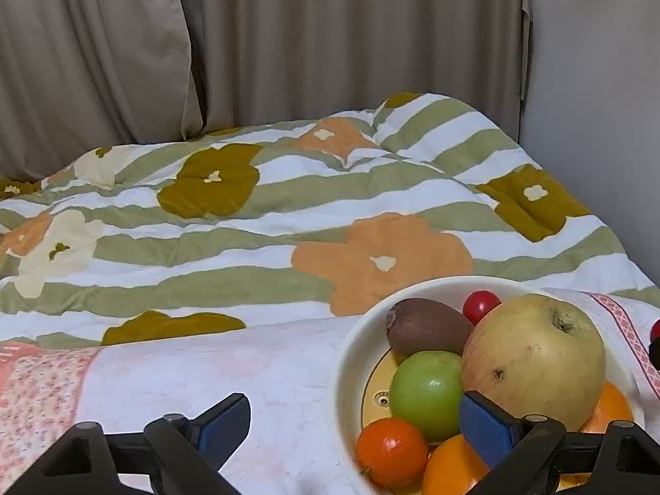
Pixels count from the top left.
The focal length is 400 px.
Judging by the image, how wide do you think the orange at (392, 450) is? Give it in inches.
1.4 inches

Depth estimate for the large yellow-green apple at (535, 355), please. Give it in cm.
15.6 centimeters

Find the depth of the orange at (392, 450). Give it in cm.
18.9 centimeters

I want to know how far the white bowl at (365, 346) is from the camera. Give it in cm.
26.2 centimeters

